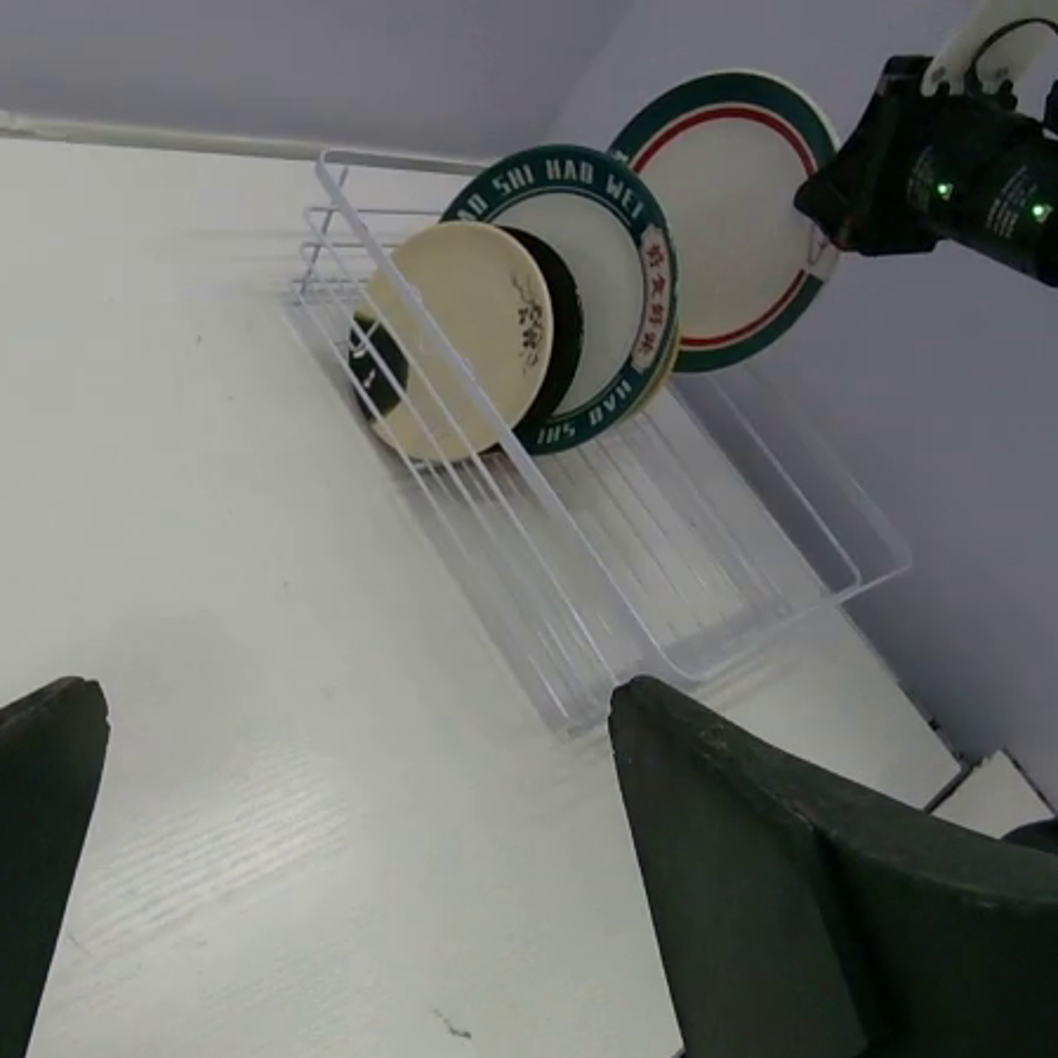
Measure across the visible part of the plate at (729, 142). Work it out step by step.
Real size ≈ 18.3 cm
Edges: (704, 75), (781, 335)
Size in the image = √((781 - 704)² + (335 - 75)²) = 271 px
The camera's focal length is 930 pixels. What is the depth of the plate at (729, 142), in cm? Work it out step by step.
Distance from the camera = focal length · real size / size in the image = 930 · 18.3 / 271 = 62.8 cm
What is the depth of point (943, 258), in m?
0.72
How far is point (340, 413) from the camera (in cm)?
62.4
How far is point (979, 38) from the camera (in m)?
0.45
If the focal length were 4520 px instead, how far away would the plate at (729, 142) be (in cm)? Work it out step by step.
Distance from the camera = focal length · real size / size in the image = 4520 · 18.3 / 271 = 305.2 cm
